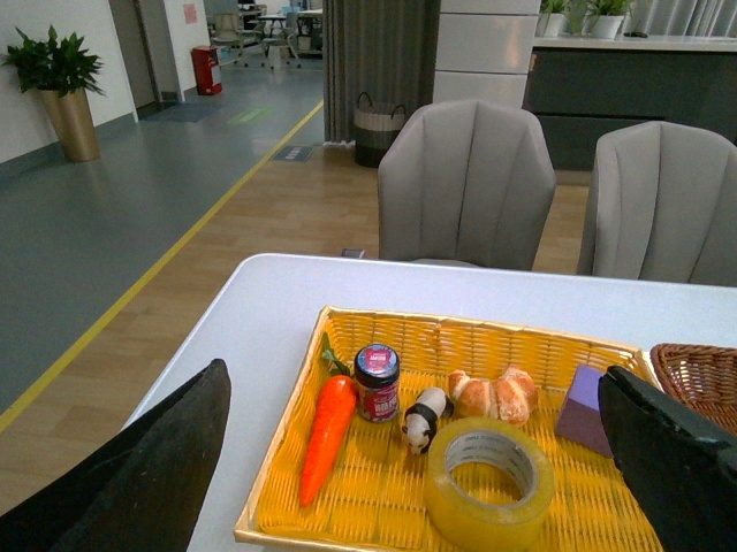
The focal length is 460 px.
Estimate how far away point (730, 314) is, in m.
0.715
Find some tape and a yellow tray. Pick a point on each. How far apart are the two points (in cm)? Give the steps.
Tape: at (479, 526), depth ~ 36.6 cm
Yellow tray: at (370, 506), depth ~ 42.2 cm
Offset across the image ~ 8.8 cm
Depth offset = 42.2 - 36.6 = 5.6 cm
Total distance = sqrt(offset across the image**2 + depth offset**2) = sqrt(8.8**2 + 5.6**2) = 10.4 cm
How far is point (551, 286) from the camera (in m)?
0.790
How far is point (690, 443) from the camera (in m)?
0.074
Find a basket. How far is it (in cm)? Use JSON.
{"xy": [697, 374], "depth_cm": 53.7}
